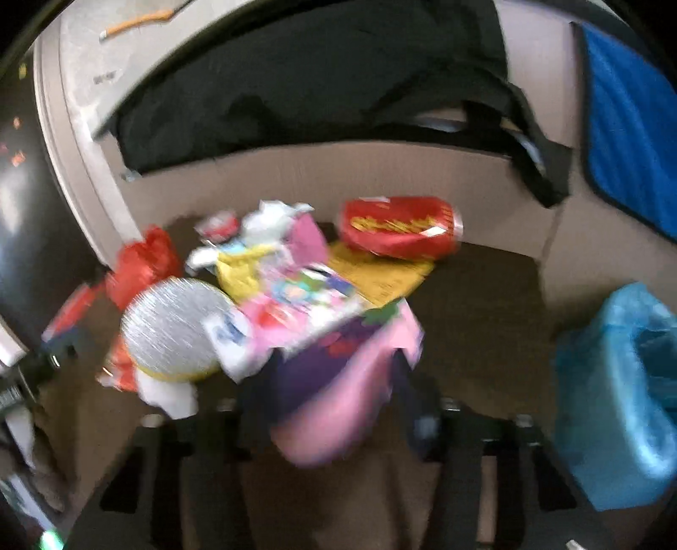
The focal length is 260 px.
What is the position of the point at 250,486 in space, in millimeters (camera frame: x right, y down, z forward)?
(-53, 123, 119)

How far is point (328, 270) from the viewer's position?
210mm

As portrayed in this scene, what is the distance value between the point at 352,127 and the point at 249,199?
195 mm

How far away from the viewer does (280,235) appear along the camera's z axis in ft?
0.736

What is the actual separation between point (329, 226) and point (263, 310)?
0.531 ft

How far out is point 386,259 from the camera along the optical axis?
0.246 meters

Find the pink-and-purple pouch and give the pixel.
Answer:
(338,380)

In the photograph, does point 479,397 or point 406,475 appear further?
point 479,397

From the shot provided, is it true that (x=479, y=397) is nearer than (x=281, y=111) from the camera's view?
Yes

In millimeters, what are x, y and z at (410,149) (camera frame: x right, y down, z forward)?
(70, -130, 216)

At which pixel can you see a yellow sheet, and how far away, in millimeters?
[381, 274], 233 millimeters

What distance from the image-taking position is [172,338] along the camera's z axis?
17.1 cm

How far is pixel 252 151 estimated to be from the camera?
0.288m

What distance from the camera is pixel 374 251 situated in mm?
212

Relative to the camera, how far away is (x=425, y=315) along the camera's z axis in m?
0.196

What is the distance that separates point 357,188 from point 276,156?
109mm

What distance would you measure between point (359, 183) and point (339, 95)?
0.329 ft

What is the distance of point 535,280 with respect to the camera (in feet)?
0.660
